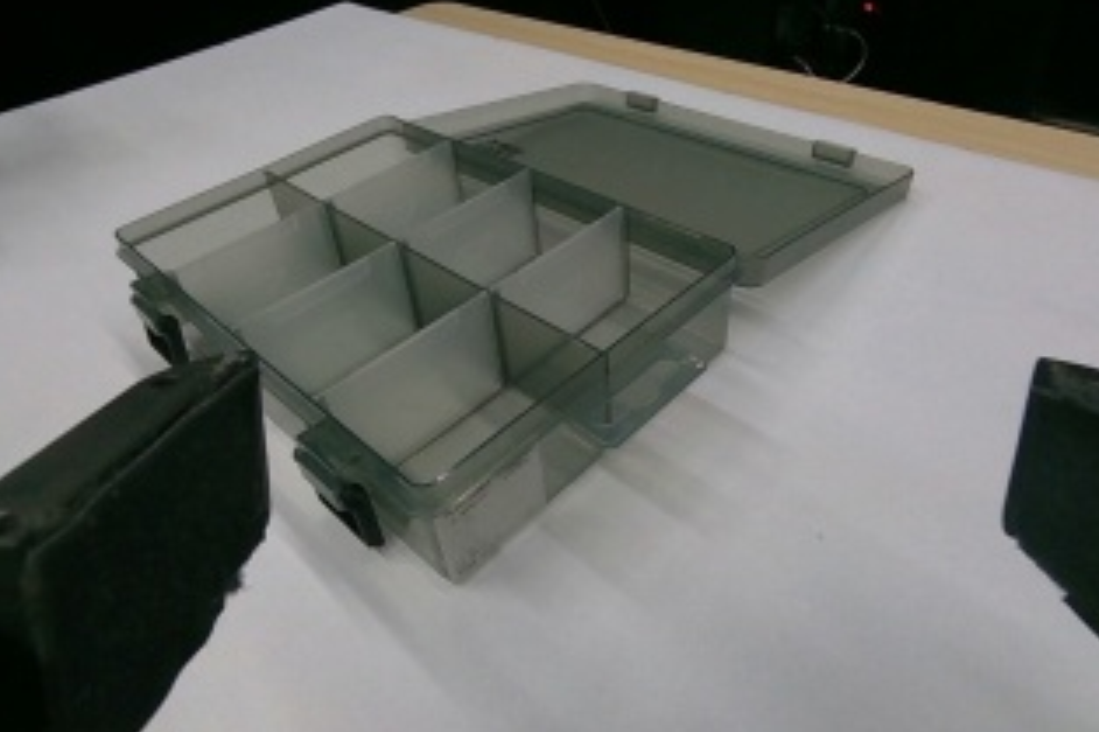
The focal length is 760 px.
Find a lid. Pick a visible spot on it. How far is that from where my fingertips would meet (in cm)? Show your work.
Where the fingertips would meet: pixel (619, 362), depth: about 11.2 cm
Lid: pixel (743, 183), depth: about 35.2 cm
Forward = object depth - fingertip depth = 35.2 - 11.2 = 24.0 cm
Right of the fingertips: about 7.7 cm
Down from the fingertips: about -6.9 cm
Distance = sqrt(forward^2 + right^2 + down^2) = sqrt(24.0^2 + 7.7^2 + (-6.9)^2) = 26.1 cm
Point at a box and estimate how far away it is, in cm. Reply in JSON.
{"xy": [540, 204], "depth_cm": 30.6}
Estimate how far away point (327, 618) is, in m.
0.20
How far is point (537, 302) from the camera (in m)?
0.26
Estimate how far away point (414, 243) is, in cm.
27.2
